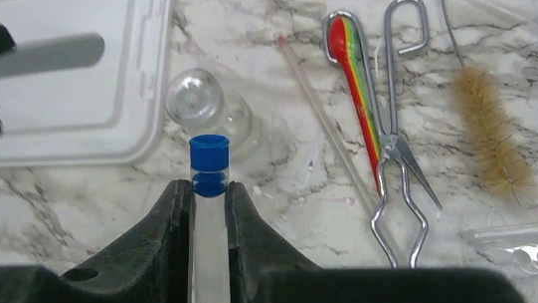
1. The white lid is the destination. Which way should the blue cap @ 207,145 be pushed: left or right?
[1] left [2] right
[1]
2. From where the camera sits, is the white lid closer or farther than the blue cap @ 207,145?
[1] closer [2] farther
[2]
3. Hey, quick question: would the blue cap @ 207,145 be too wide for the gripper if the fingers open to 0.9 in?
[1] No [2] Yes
[1]
